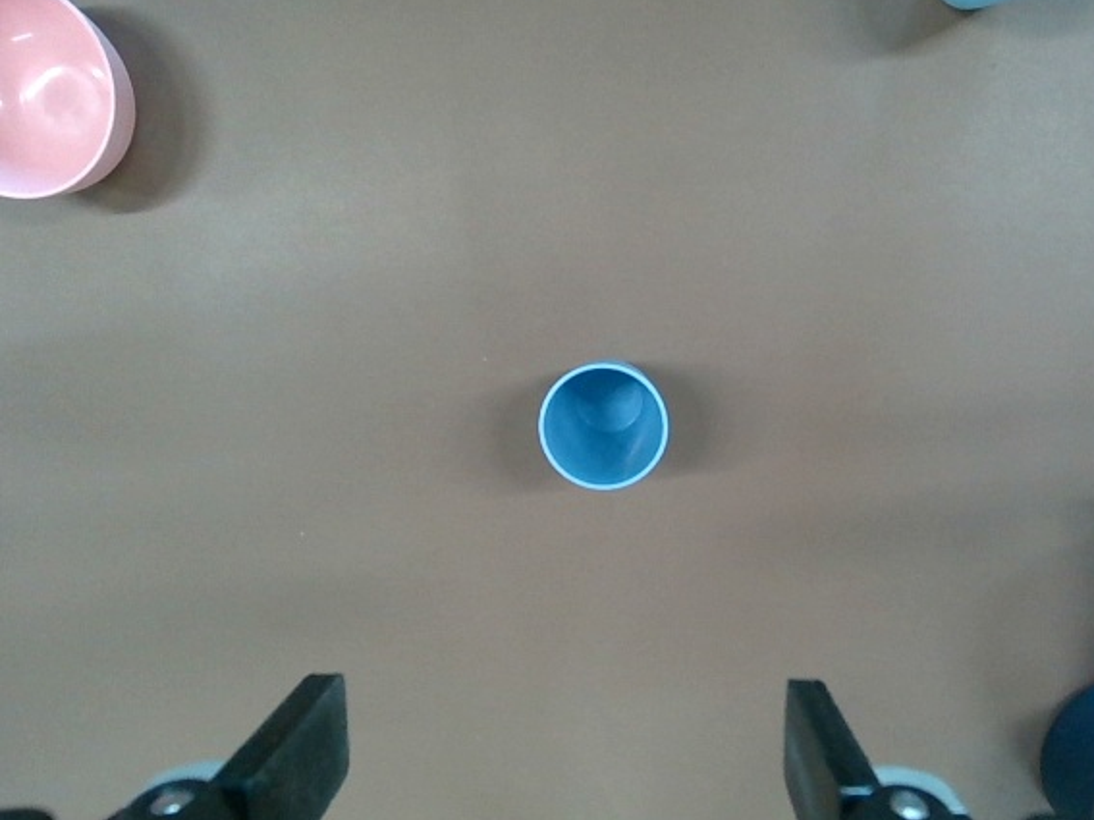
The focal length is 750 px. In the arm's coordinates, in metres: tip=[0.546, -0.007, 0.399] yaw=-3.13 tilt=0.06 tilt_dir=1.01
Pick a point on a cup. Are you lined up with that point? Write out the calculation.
Cup: pixel (602, 413)
Going straight down, the gripper lands at: (619, 417)
Offset right in the image ≈ -0.013 m
Offset up in the image ≈ 0.003 m
Image right, in the arm's axes = (cos(yaw), sin(yaw)) = (cos(-3.13), sin(-3.13)) = (-1.000, -0.012)
Image up, in the arm's axes = (-sin(yaw), cos(yaw)) = (0.012, -1.000)
Move = offset right × image right + offset up × image up = -0.013 × (-1.000, -0.012) + 0.003 × (0.012, -1.000) = (0.013, -0.003) m
Target = tip + move = (0.546, -0.007) + (0.013, -0.003) = (0.559, -0.010) m
Distance to move = √(0.013² + (-0.003)²) = 0.013 m
Lined up (within 0.02 m)? 0.013 < 0.02, so yes
